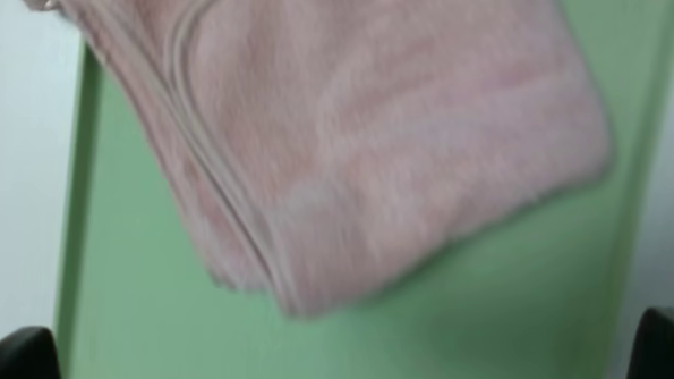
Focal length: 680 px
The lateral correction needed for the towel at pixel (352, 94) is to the right.
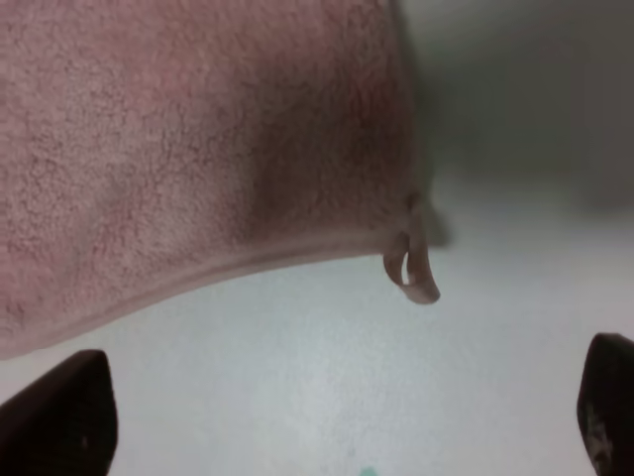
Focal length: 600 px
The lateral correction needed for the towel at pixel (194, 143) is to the left.
